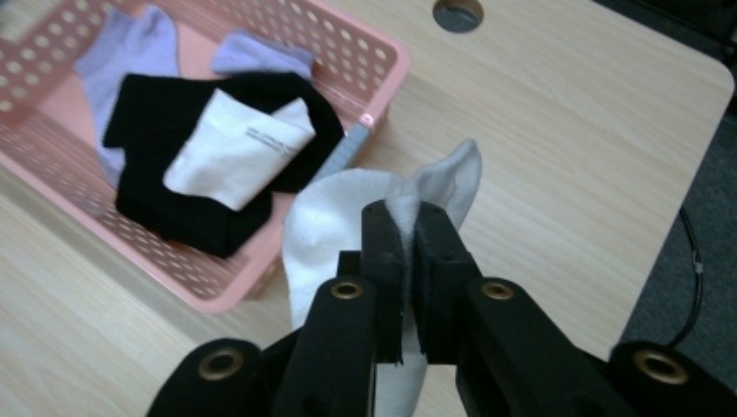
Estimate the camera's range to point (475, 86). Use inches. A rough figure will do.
I'd say 13in.
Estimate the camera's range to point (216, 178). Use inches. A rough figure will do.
I'd say 11in.
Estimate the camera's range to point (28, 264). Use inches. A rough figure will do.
I'd say 12in.
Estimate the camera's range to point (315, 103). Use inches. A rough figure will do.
I'd say 12in.
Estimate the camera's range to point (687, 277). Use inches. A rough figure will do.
I'd say 36in.
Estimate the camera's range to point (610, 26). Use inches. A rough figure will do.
I'd say 14in.
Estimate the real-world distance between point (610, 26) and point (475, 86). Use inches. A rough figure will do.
Around 6in, point to point.
